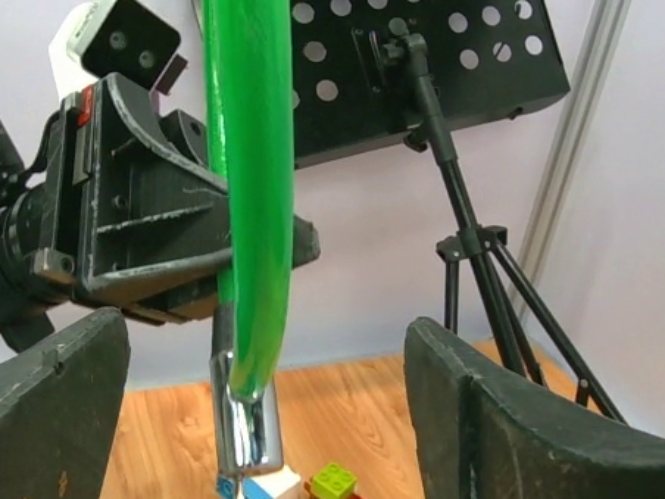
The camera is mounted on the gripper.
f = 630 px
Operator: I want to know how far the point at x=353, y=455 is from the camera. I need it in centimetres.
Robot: 71.3 cm
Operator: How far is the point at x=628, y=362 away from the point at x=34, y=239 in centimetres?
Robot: 80.2 cm
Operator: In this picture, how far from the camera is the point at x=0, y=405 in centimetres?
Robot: 8.6 cm
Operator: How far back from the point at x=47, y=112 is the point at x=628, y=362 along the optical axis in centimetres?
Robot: 22.4 cm
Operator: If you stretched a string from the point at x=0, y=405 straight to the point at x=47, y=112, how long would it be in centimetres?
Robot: 62.3 cm
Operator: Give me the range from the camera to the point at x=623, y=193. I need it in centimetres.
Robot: 85.0 cm
